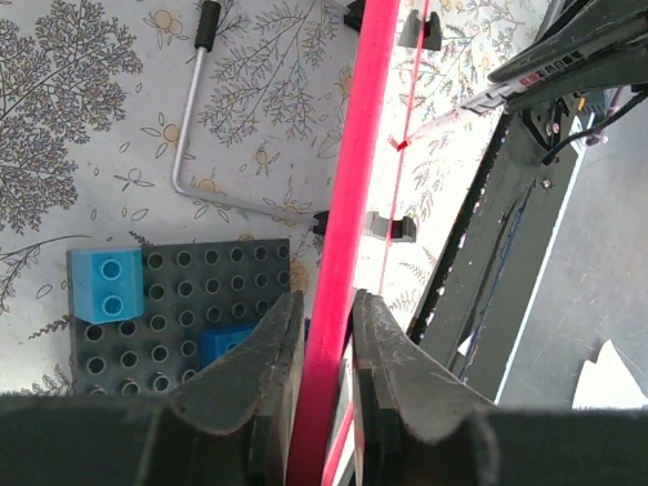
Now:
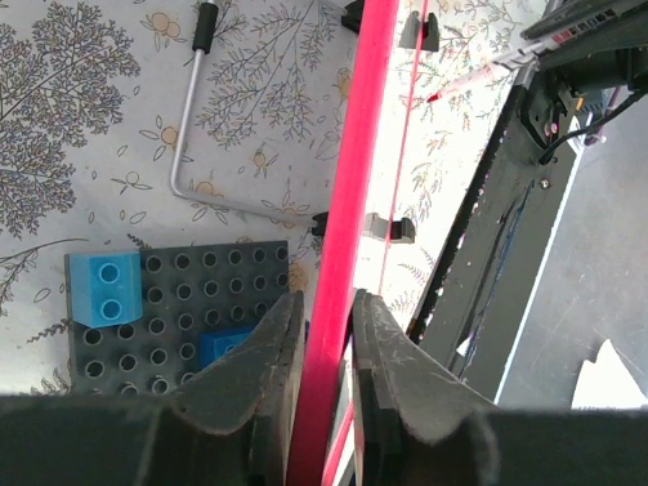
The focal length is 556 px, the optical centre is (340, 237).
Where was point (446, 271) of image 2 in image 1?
[447, 270]
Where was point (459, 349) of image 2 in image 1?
[460, 349]
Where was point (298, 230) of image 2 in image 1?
[299, 228]
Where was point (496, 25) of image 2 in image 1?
[498, 24]
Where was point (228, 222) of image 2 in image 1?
[230, 220]
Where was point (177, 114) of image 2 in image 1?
[179, 111]
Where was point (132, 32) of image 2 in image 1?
[134, 30]
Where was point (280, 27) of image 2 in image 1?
[282, 25]
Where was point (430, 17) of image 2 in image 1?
[432, 16]
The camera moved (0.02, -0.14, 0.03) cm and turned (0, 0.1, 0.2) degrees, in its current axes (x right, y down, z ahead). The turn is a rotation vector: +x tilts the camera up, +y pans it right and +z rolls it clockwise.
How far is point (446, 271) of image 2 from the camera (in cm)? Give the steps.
Same point in image 1: (447, 270)
Lens distortion: small
With the camera's turn undone = (447, 270) rotated by (0, -0.1, -0.2) degrees = (446, 270)
Disparity in y = 270 - 271 = -1 px, too small to triangulate
Depth by eye: about 46.1 cm
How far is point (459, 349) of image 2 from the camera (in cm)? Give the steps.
Same point in image 1: (460, 349)
Lens distortion: small
With the camera's turn undone = (460, 349) rotated by (0, -0.1, -0.2) degrees = (459, 349)
Disparity in x = 459 - 459 = 0 px, too small to triangulate
Depth by eye: about 47.2 cm
